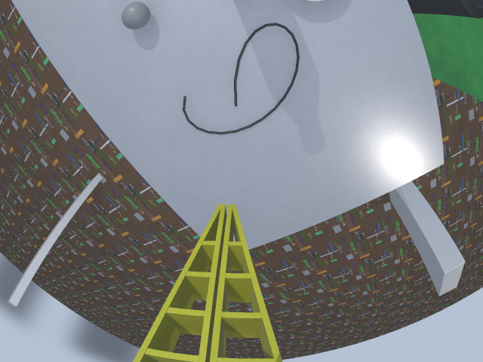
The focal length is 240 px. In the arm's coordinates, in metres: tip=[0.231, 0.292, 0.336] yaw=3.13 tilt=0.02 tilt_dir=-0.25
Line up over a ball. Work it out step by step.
Ball: at (135, 15)
Spot straight below the gripper: (248, 78)
Error right in the picture ≈ -0.148 m
Error up in the picture ≈ 0.111 m
Picture right, in the arm's axes = (cos(yaw), sin(yaw)) = (cos(3.13), sin(3.13)) = (-1.000, 0.012)
Picture up, in the arm's axes = (-sin(yaw), cos(yaw)) = (-0.012, -1.000)
Move = error right × picture right + error up × picture up = -0.148 × (-1.000, 0.012) + 0.111 × (-0.012, -1.000) = (0.147, -0.113) m
Target = tip + move = (0.231, 0.292) + (0.147, -0.113) = (0.378, 0.179) m
Distance to move = √(0.147² + (-0.113)²) = 0.185 m
Lined up already (within 0.02 m)? 0.185 ≥ 0.02, so no
